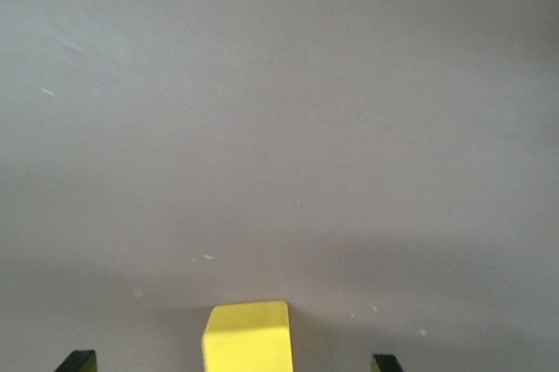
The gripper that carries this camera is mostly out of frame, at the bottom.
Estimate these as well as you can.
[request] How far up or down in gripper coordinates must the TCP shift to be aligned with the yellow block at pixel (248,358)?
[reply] Down 1.7 in
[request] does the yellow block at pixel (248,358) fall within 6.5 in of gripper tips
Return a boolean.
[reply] True
